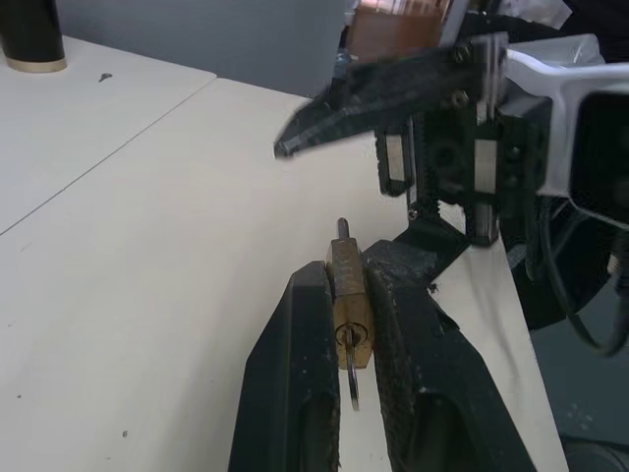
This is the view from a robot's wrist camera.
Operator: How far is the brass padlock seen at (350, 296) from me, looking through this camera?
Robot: 89 mm
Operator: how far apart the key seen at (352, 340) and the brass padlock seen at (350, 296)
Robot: 11 mm
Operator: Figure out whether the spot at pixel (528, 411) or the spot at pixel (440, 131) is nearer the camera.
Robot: the spot at pixel (440, 131)
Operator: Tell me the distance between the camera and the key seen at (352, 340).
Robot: 90 mm
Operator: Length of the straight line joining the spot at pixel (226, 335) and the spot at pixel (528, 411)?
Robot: 188 mm
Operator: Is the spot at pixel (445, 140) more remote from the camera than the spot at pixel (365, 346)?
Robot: yes
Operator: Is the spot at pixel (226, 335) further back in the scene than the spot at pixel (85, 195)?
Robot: no
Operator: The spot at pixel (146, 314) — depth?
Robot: 237 mm
